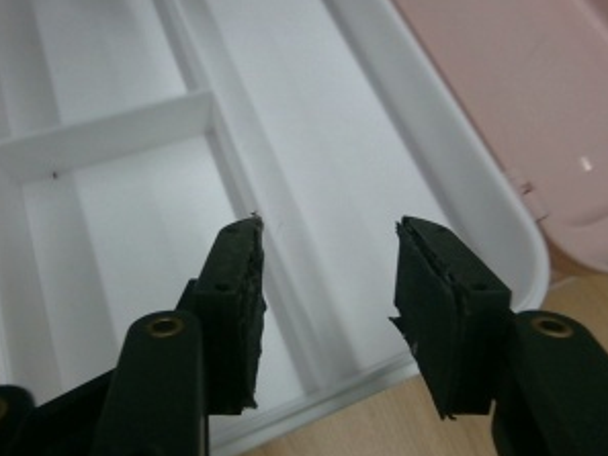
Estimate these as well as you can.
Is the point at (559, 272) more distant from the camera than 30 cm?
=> No
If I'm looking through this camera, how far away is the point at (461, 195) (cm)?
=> 17.1
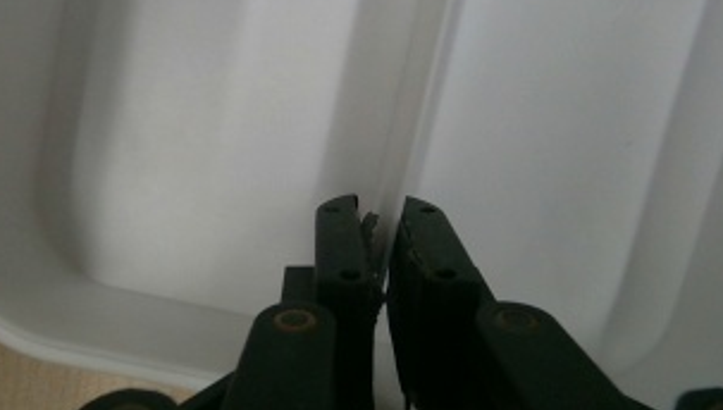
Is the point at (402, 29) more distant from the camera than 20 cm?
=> No
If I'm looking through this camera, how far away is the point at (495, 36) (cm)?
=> 10.6
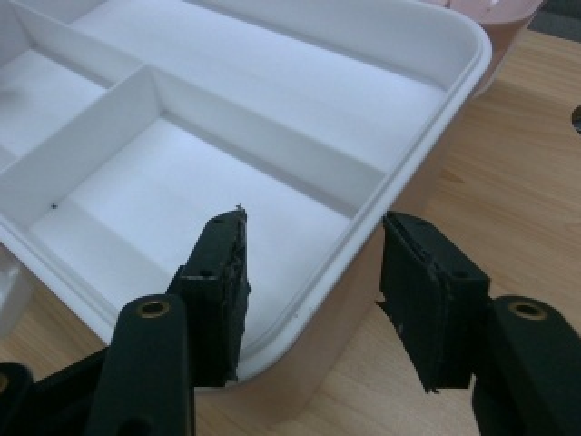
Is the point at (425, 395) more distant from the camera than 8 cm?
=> Yes
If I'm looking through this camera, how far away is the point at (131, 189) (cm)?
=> 18.5
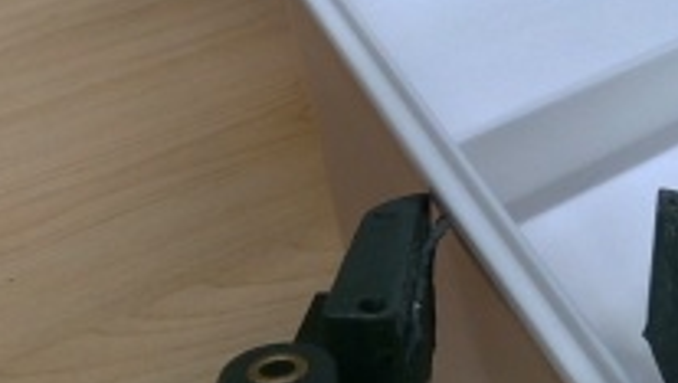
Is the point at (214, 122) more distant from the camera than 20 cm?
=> Yes
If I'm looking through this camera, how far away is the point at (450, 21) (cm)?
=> 19.5
